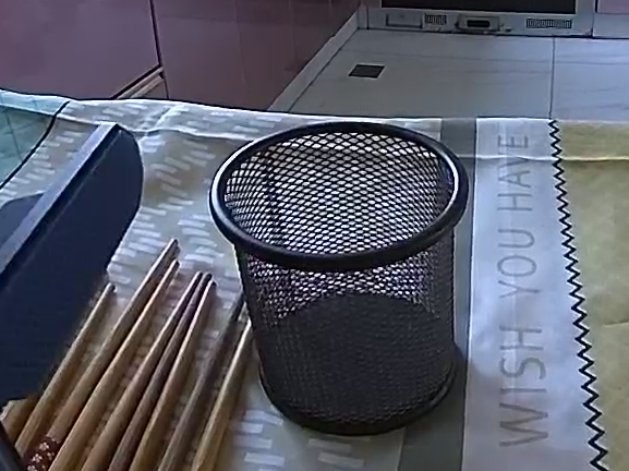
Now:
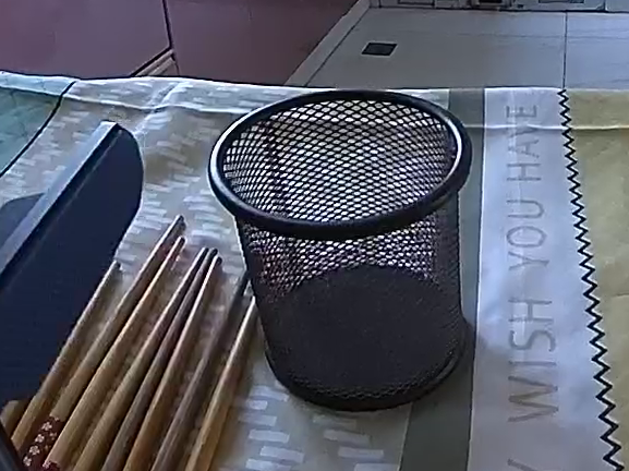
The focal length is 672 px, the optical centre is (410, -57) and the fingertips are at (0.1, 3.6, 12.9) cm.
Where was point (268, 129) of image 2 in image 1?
[267, 159]
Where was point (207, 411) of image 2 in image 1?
[203, 433]
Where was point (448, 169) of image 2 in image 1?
[444, 203]
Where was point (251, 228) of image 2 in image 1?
[249, 257]
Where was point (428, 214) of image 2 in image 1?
[425, 247]
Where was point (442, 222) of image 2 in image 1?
[437, 255]
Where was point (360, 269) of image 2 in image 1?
[356, 298]
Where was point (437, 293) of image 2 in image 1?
[431, 322]
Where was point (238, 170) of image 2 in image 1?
[238, 200]
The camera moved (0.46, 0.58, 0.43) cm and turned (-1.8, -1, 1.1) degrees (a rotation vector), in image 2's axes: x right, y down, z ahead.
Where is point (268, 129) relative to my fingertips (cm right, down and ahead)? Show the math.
Same point in image 1: (267, 159)
Lens distortion: too large to triangulate
Depth by eye ≈ 24.8 cm
Right of the camera ≈ -5.5 cm
Down from the camera ≈ 7.2 cm
From the fingertips = (right, down, depth) − fingertips = (-5.5, 7.2, 24.8) − (0.1, 3.6, 12.9) = (-5.6, 3.6, 11.9) cm
Is that point where the fingertips would close? no
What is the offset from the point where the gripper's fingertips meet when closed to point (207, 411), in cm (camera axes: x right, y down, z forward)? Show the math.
Same point in image 1: (203, 433)
Lens distortion: too large to triangulate
Depth by eye ≈ 19.9 cm
Right of the camera ≈ -7.7 cm
Down from the camera ≈ 17.6 cm
From the fingertips = (right, down, depth) − fingertips = (-7.7, 17.6, 19.9) − (0.1, 3.6, 12.9) = (-7.8, 14.0, 7.0) cm
Is that point where the fingertips would close? no
